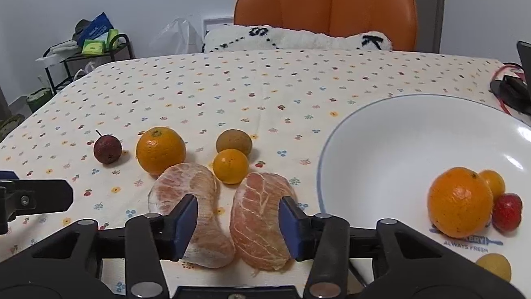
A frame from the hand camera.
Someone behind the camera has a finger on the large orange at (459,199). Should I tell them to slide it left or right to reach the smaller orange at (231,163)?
left

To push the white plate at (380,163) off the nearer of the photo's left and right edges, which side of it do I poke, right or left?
left

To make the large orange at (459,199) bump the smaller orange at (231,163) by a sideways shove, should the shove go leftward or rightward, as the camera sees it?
leftward

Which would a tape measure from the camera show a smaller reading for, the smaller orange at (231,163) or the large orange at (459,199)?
the large orange

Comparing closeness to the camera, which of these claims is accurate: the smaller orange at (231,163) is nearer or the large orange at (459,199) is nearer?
the large orange is nearer

